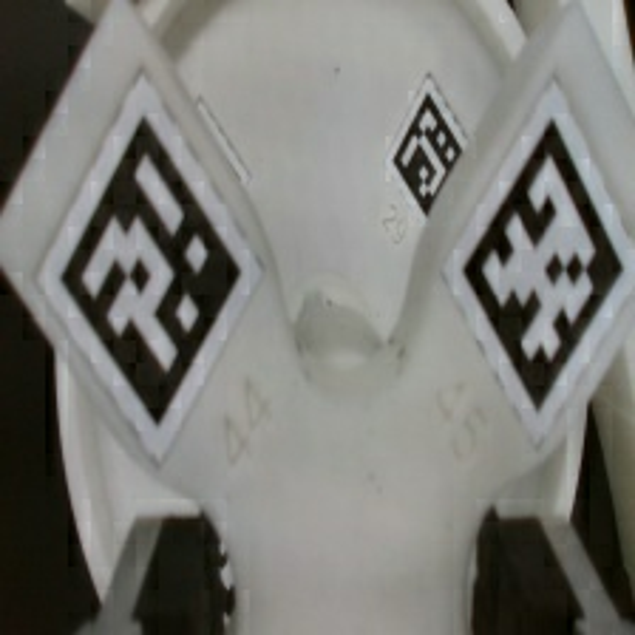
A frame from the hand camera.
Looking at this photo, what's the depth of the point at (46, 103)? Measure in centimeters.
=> 17.5 cm
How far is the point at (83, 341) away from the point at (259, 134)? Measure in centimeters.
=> 11.2 cm
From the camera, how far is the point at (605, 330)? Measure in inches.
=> 2.9 in
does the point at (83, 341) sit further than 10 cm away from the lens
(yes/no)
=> No
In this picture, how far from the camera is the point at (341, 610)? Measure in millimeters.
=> 75 mm
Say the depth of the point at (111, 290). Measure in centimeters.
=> 7.0 cm
